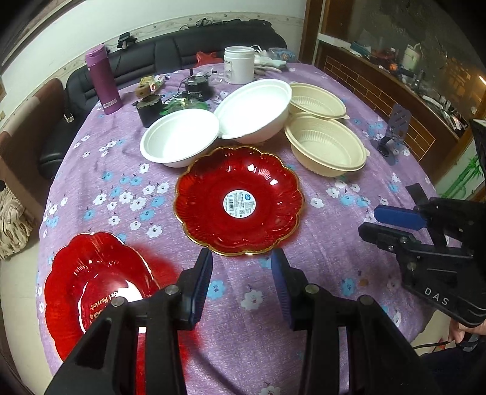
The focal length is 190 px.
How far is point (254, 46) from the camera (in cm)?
108.5
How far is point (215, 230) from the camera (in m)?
0.234
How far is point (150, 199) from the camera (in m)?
0.256
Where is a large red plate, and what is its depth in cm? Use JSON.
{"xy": [228, 179], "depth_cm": 27.6}
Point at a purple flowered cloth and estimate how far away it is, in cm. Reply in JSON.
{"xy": [105, 187], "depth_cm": 26.6}
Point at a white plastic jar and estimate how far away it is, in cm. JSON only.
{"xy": [238, 58], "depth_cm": 38.4}
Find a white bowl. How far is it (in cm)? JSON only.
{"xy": [181, 136], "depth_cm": 30.9}
